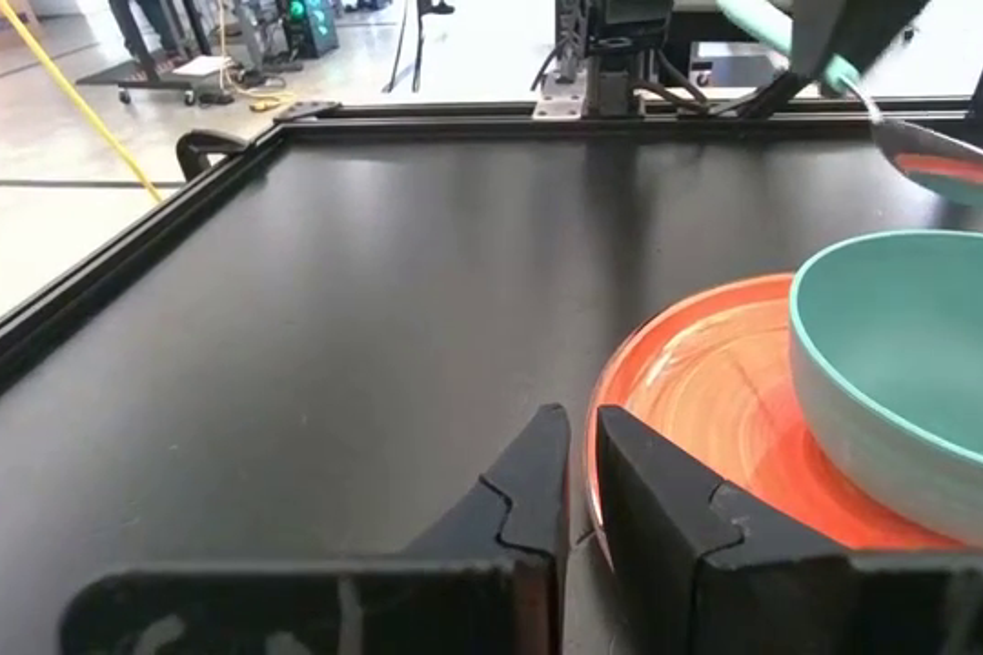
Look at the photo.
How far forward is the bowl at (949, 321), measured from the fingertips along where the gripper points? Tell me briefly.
Around 0.160 m to go.
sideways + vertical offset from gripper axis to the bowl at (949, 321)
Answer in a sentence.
You'd move 0.183 m right and 0.032 m down.
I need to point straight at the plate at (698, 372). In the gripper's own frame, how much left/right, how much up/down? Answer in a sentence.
It's 0.073 m right and 0.065 m down.
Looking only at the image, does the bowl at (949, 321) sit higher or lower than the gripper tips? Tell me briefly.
In the image, the bowl at (949, 321) appears higher than the gripper tips.
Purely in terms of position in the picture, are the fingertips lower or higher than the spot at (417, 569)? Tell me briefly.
In the picture, the fingertips appear higher than the spot at (417, 569).
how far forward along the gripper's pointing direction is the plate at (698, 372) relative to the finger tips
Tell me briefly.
0.176 m ahead.
